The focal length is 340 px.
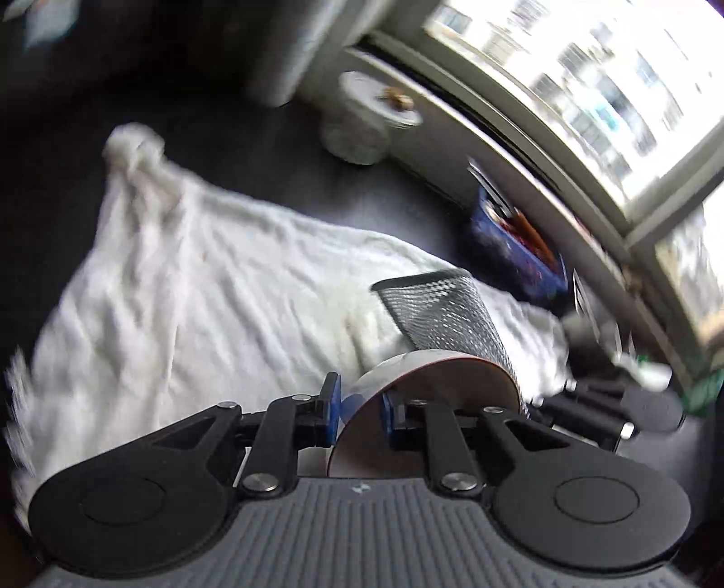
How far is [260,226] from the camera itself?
262mm

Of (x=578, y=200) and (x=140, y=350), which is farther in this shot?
(x=578, y=200)

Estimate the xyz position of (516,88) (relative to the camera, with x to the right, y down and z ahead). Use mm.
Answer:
(247, -333, 411)

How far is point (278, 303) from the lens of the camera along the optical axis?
236 millimetres

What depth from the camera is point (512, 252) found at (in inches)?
14.87

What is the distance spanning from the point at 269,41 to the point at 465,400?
0.423 meters

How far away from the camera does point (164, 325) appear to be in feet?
0.577

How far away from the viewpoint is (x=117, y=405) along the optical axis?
0.465 feet

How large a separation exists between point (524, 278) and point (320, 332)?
0.296 meters

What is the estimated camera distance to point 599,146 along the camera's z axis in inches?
16.40

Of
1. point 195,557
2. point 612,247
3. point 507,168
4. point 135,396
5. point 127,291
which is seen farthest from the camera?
point 612,247

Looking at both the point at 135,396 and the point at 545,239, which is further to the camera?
the point at 545,239

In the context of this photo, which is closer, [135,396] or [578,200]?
[135,396]

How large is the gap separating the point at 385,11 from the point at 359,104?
0.232m

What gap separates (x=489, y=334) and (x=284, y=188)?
0.751ft

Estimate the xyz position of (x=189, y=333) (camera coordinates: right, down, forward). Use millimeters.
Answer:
(-104, 20, 188)

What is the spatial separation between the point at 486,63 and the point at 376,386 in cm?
52.1

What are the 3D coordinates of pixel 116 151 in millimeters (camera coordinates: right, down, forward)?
(-205, -125, 208)

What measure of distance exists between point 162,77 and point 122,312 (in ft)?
1.127

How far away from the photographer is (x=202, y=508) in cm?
4.8

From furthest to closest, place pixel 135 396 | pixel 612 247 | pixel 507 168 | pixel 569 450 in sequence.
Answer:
pixel 612 247
pixel 507 168
pixel 135 396
pixel 569 450

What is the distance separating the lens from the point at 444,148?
0.415 meters

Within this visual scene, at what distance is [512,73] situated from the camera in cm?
39.7
